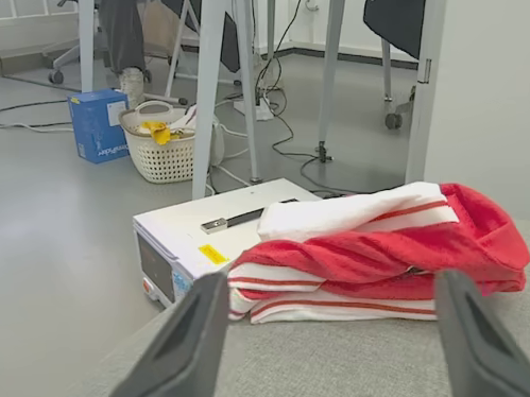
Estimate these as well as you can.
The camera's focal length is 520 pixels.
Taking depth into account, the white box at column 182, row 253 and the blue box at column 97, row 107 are eight hundred fifty-seven millimetres apart.
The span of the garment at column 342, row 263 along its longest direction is one hundred seventy-four millimetres.
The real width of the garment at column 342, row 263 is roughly seventy-nine millimetres.
